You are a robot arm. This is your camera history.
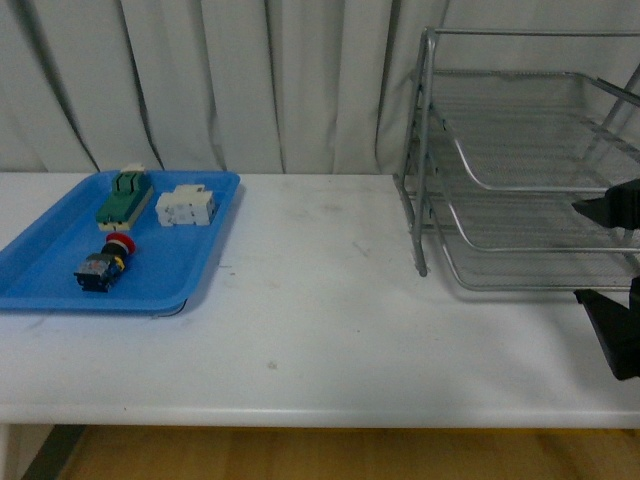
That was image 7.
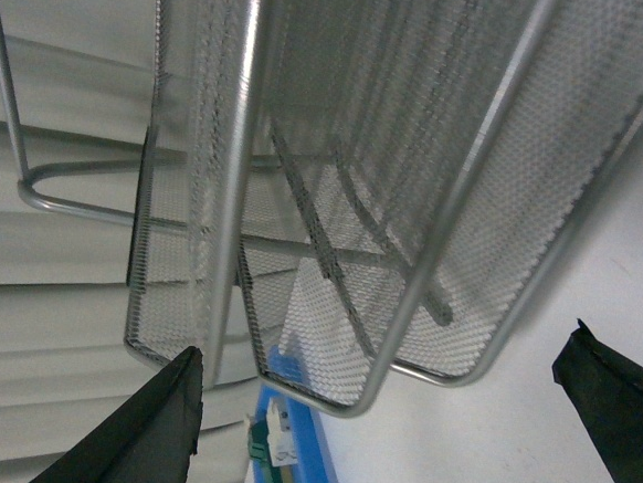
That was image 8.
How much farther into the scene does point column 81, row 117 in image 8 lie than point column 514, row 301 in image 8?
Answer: About 210 mm
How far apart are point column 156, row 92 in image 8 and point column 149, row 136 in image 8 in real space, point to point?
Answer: About 65 mm
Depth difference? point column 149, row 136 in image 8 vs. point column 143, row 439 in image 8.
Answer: About 291 mm
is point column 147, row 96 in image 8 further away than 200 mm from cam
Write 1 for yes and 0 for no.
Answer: 1
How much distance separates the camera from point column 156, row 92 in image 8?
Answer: About 405 mm
